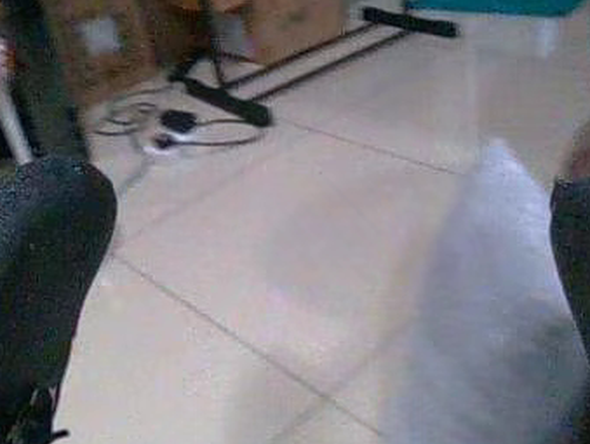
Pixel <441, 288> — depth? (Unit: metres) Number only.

0.630

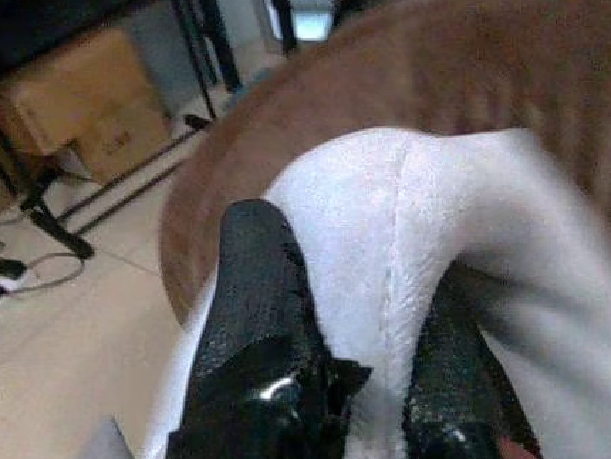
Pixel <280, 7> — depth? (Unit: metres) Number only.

0.964

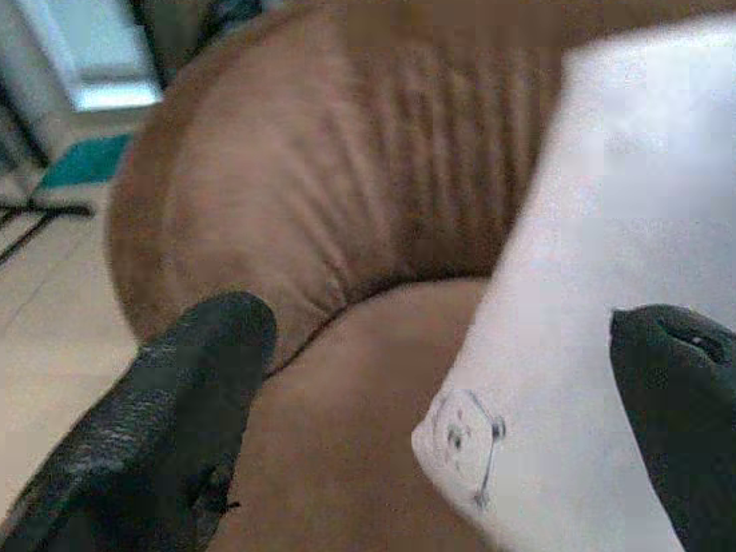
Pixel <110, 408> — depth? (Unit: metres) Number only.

0.067

